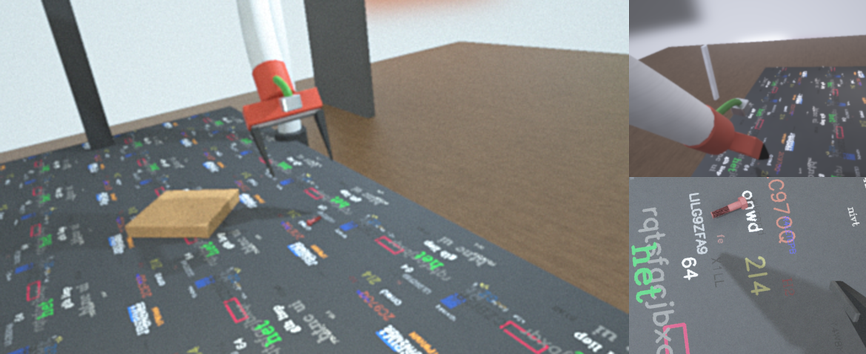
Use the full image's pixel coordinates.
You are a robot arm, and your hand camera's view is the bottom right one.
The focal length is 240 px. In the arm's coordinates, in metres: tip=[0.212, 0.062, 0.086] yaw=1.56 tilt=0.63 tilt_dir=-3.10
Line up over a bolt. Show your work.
Bolt: at (731, 207)
Spot straight below the gripper: (716, 282)
Offset right in the image: about 0.012 m
Offset up in the image: about 0.059 m
Image right, in the arm's axes = (cos(yaw), sin(yaw)) = (cos(1.56), sin(1.56)) = (0.011, 1.000)
Image up, in the arm's axes = (-sin(yaw), cos(yaw)) = (-1.000, 0.011)
Move = offset right * image right + offset up * image up = 0.012 * (0.011, 1.000) + 0.059 * (-1.000, 0.011) = (-0.059, 0.013) m
Target = tip + move = (0.212, 0.062) + (-0.059, 0.013) = (0.153, 0.075) m
Length of the move = sqrt((-0.059)^2 + 0.013^2) = 0.060 m
Already lined up (within 0.02 m)? 0.060 >= 0.02, so no
